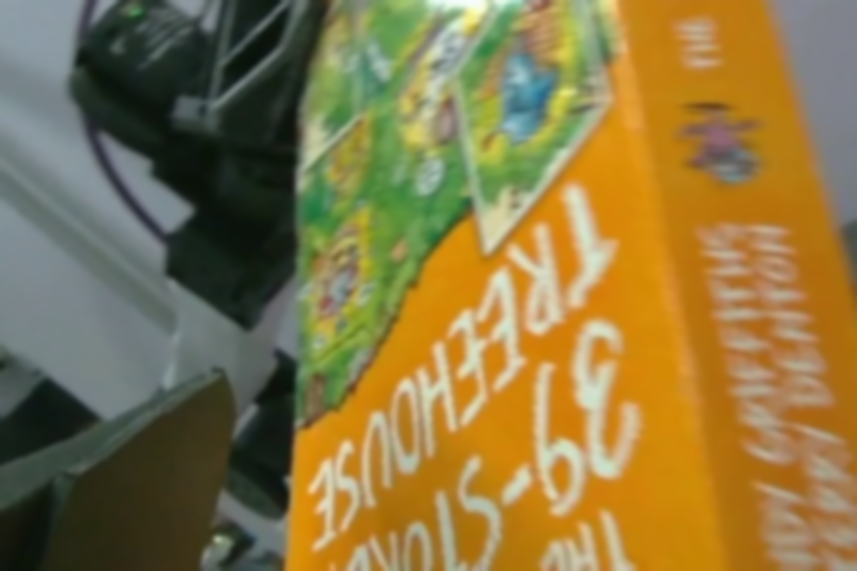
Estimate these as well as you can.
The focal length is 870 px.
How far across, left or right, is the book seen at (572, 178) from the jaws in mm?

13mm to the right

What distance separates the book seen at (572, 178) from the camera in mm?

roughly 116mm

